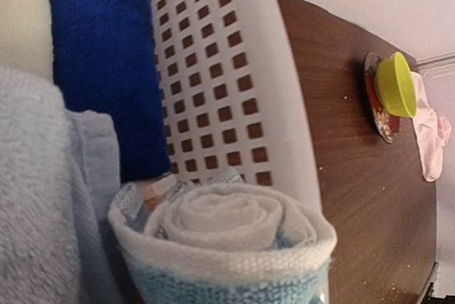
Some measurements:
> Relative to the cloth at (105, 72), is steering to the left a move toward or away from it?
toward
> To hide the cloth at (105, 72), which half of the photo should you cover, the left or right?
left
